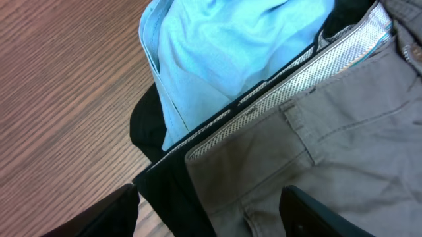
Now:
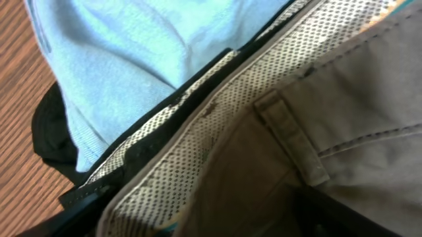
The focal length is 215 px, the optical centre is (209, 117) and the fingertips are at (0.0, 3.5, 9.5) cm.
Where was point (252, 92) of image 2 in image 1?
[278, 102]
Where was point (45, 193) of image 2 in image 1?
[127, 168]
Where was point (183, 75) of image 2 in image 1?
[238, 91]
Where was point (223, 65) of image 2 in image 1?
[261, 88]
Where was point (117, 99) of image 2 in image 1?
[201, 102]
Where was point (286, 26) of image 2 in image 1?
[298, 68]
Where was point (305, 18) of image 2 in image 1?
[308, 65]
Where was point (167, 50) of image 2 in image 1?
[230, 77]
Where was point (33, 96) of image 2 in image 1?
[126, 100]
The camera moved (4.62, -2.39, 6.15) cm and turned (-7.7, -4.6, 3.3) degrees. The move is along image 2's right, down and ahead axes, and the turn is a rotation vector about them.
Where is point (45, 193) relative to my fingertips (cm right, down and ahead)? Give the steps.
Same point in image 1: (127, 168)
Lens distortion: small
Corrected for the turn = (127, 168) rotated by (7.7, 4.6, -3.3) degrees = (150, 141)
Shift in x = 150 - 45 = 105 px
Pixels from centre = 150 - 209 = -59 px
Depth = (focal length × move right - pixels from centre × move ahead) / shift = (215 × 4.62 - (-59) × 6.15) / 105 = (993.3 - (-362.85)) / 105 = 1356.15 / 105 = 12.9 cm
Right of the camera = (x - centre x) × depth / focal length = (45 - 209) × 12.9 / 215 = -9.8 cm
Down from the camera = (y - centre y) × depth / focal length = (193 - 117) × 12.9 / 215 = 4.6 cm
From the fingertips = (right, down, depth) - fingertips = (-9.8, 4.6, 12.9) - (0.0, 3.5, 9.5) = (-9.8, 1.1, 3.4) cm
If I closed now, would that point be between the fingertips? no
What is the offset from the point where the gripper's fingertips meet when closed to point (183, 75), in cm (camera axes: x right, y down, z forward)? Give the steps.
Same point in image 1: (238, 91)
Lens distortion: small
Corrected for the turn = (238, 91) rotated by (7.7, 4.6, -3.3) degrees = (254, 58)
Shift in x = 254 - 183 = 71 px
Pixels from centre = 254 - 209 = 45 px
Depth = (focal length × move right - pixels from centre × move ahead) / shift = (215 × 4.62 - 45 × 6.15) / 71 = (993.3 - 276.75) / 71 = 716.55 / 71 = 10.1 cm
Right of the camera = (x - centre x) × depth / focal length = (183 - 209) × 10.1 / 215 = -1.2 cm
Down from the camera = (y - centre y) × depth / focal length = (75 - 117) × 10.1 / 215 = -2.0 cm
From the fingertips = (right, down, depth) - fingertips = (-1.2, -2.0, 10.1) - (0.0, 3.5, 9.5) = (-1.2, -5.5, 0.6) cm
If I closed now, would that point be between the fingertips? no
